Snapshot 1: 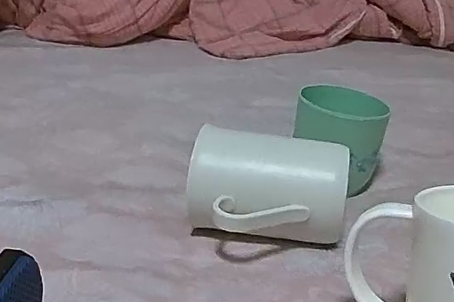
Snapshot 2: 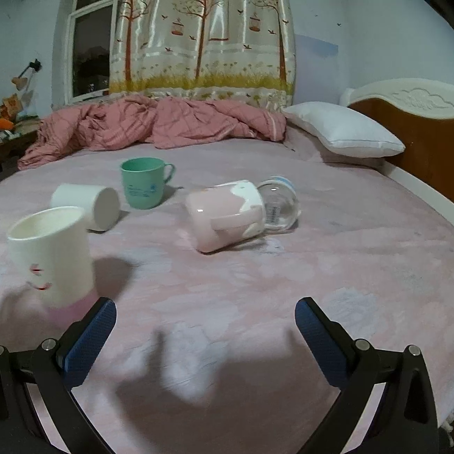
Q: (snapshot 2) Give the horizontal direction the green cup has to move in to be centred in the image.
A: right
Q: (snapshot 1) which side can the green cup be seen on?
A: right
